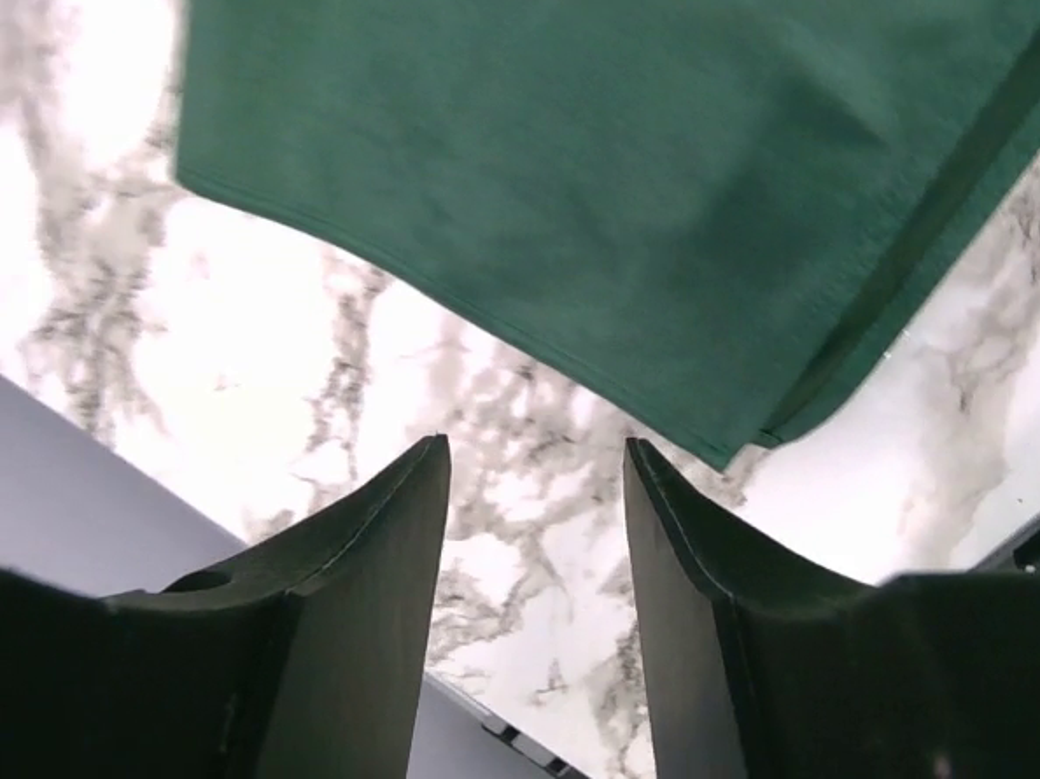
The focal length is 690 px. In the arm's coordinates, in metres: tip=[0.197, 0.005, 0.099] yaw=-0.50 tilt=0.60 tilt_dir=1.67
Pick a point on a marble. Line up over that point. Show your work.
Marble: at (251, 363)
Where the gripper would land: (637, 333)
Error right in the image: about -0.169 m
Error up in the image: about -0.035 m
Image right, in the arm's axes = (cos(yaw), sin(yaw)) = (cos(-0.50), sin(-0.50)) = (0.878, -0.479)
Image up, in the arm's axes = (-sin(yaw), cos(yaw)) = (0.479, 0.878)
Move = error right * image right + error up * image up = -0.169 * (0.878, -0.479) + (-0.035) * (0.479, 0.878) = (-0.165, 0.050) m
Target = tip + move = (0.197, 0.005) + (-0.165, 0.050) = (0.032, 0.055) m
Length of the move = sqrt((-0.165)^2 + 0.050^2) = 0.172 m
Already lined up (within 0.02 m)? 0.172 >= 0.02, so no
